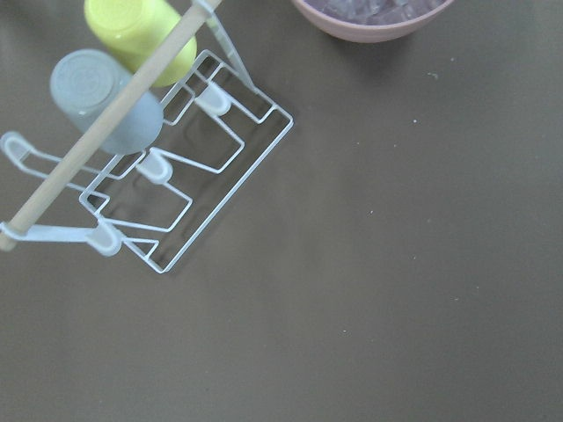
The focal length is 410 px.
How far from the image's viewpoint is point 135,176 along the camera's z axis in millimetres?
457

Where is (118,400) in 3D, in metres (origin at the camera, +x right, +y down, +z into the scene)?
(-0.181, 0.207, 0.452)

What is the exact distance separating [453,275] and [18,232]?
15.13 inches

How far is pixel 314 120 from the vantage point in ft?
1.450

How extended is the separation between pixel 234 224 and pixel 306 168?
0.326 ft

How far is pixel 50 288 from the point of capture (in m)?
0.464

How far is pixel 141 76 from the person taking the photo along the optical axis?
25.7 cm

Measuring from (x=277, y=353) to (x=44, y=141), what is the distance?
356 mm

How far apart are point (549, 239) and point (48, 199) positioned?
1.471ft

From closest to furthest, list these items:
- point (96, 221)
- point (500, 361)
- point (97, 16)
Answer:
1. point (97, 16)
2. point (500, 361)
3. point (96, 221)

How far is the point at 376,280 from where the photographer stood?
430mm

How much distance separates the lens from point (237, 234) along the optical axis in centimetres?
44.6

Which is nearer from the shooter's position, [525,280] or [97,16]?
[97,16]

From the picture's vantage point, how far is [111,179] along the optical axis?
461mm

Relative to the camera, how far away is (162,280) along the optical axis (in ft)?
1.482

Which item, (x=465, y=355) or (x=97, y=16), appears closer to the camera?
(x=97, y=16)

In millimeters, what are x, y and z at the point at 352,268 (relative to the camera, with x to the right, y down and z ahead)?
(74, 58, 433)

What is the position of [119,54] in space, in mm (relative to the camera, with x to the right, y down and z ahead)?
(-123, -120, 309)

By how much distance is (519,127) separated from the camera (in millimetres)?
422

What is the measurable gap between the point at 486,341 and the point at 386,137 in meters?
0.234

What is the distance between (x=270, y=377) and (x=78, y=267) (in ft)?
0.808

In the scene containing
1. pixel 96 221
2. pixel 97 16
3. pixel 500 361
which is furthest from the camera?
pixel 96 221
